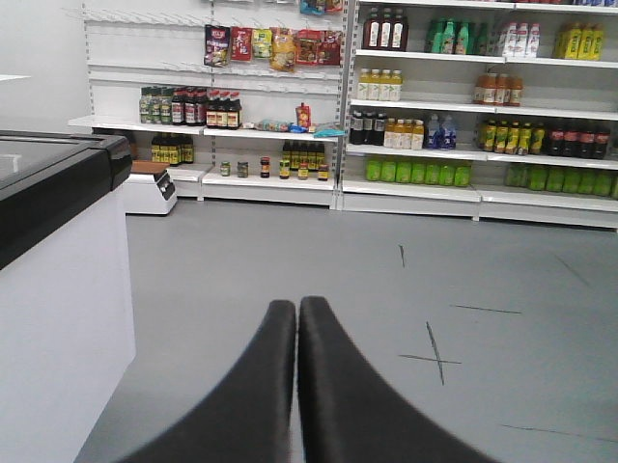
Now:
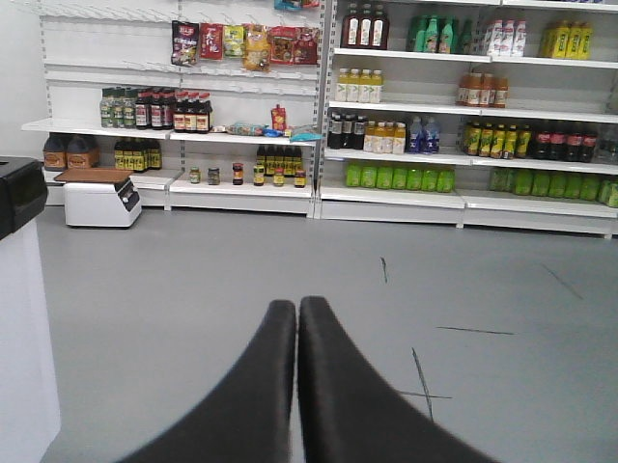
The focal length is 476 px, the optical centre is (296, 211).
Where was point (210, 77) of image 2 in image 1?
[240, 77]
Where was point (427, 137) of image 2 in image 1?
[444, 134]
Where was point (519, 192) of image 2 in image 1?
[533, 187]
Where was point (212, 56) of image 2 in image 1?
[242, 57]
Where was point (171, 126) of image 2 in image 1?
[204, 123]
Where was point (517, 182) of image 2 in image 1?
[532, 178]
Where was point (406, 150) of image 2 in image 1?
[424, 146]
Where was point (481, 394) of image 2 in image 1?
[488, 361]
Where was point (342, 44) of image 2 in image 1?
[363, 46]
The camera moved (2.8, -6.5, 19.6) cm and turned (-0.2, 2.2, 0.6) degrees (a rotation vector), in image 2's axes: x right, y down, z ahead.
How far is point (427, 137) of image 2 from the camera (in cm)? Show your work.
Same point in image 1: (444, 134)
Lens distortion: small
With the camera's turn undone = (444, 134) rotated by (0.2, -2.2, -0.6) degrees = (423, 132)
Shift in y = 132 - 137 = -5 px, too small to triangulate
Depth by eye ≈ 297.8 cm
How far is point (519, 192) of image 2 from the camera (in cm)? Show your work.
Same point in image 1: (533, 187)
Lens distortion: small
With the camera's turn undone = (533, 187) rotated by (0.2, -2.2, -0.6) degrees = (510, 183)
Shift in x = 510 - 519 = -9 px, too small to triangulate
Depth by eye ≈ 318.3 cm
